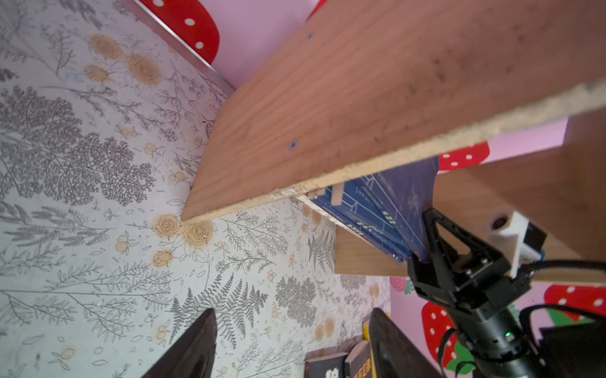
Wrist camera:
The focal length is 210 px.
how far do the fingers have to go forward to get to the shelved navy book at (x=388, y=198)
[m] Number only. 0.089
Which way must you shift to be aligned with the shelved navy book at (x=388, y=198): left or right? right
